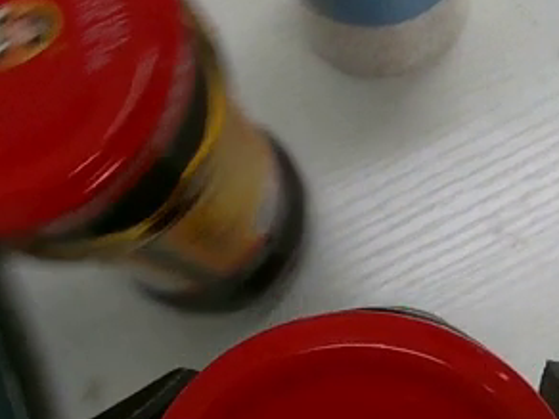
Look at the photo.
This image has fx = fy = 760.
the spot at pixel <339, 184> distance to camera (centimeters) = 26.5
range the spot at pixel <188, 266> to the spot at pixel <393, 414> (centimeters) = 10.7
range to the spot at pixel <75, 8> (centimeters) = 14.0
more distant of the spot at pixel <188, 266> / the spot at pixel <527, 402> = spot at pixel <188, 266>
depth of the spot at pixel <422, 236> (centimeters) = 25.4
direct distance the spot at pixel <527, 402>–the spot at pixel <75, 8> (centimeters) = 10.1
